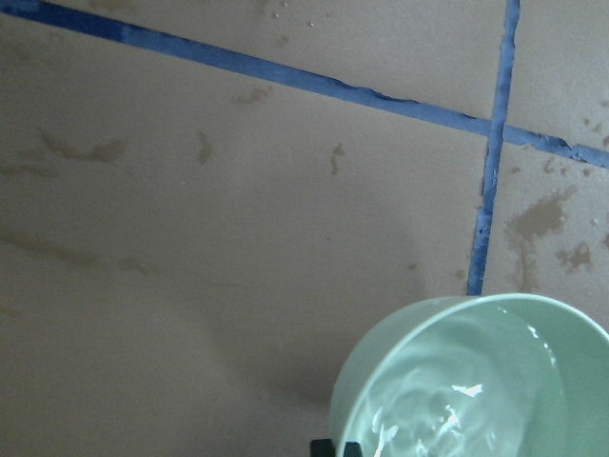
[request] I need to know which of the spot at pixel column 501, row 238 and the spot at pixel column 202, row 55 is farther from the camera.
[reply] The spot at pixel column 501, row 238 sits farther back.
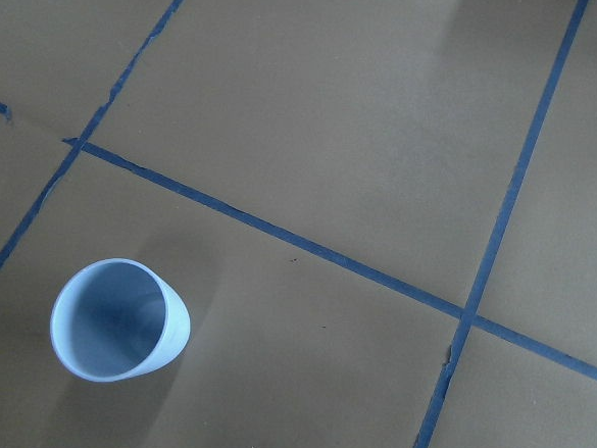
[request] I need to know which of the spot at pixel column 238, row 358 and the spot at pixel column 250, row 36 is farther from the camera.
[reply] The spot at pixel column 250, row 36 sits farther back.
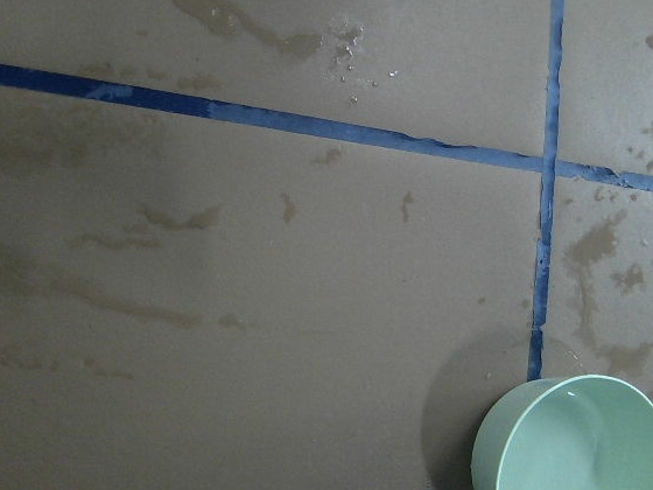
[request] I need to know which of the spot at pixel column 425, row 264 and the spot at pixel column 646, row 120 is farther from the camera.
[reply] The spot at pixel column 646, row 120 sits farther back.
